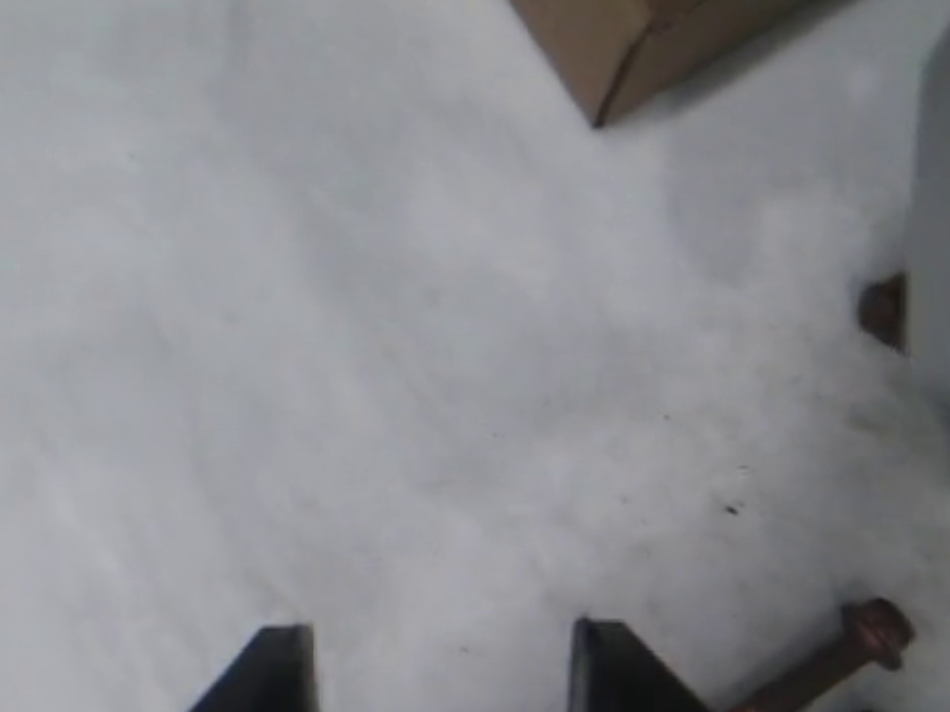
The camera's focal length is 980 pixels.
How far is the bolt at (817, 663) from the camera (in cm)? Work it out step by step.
Physical span ≈ 4.7 cm
Endpoints: (742, 700), (908, 619)
Span in pixels = √((908 - 742)² + (700 - 619)²) = 185 px
Depth = focal length × physical span / span in pixels = 980 × 4.7 / 185 = 24.9 cm
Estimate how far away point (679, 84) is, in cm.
28.7
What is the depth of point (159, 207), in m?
0.277
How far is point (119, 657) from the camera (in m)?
0.255
